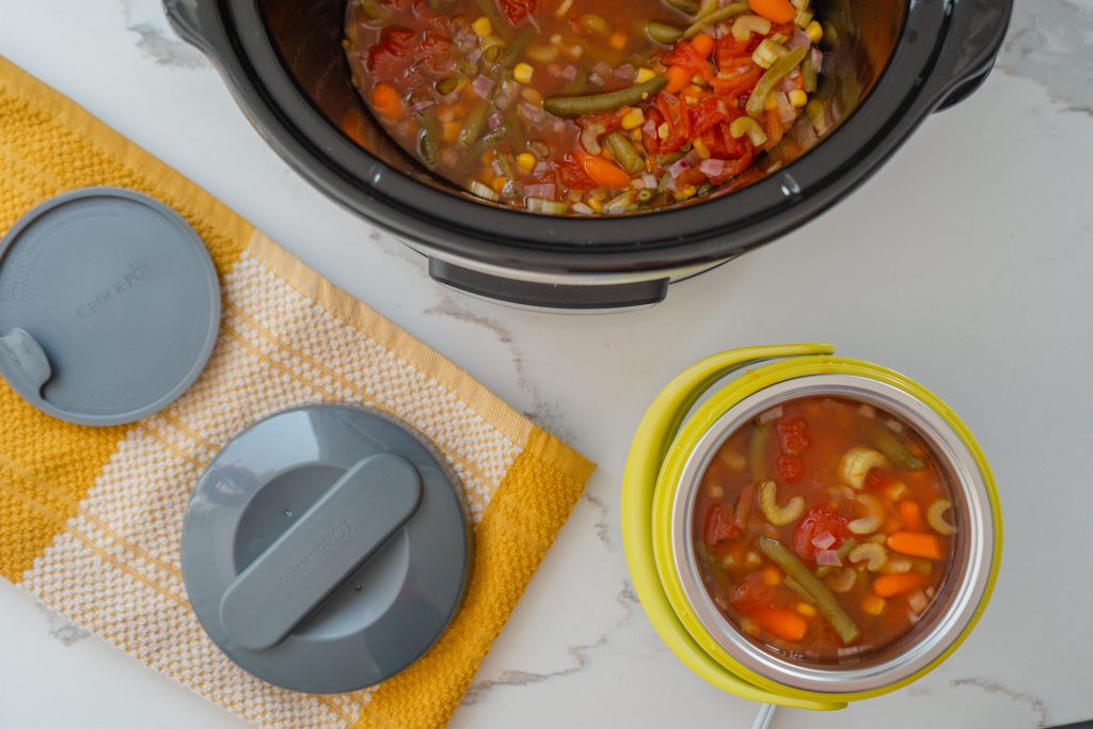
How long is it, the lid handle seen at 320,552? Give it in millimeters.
109
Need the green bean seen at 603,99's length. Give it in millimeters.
51
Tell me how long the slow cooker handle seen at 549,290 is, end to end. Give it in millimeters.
97
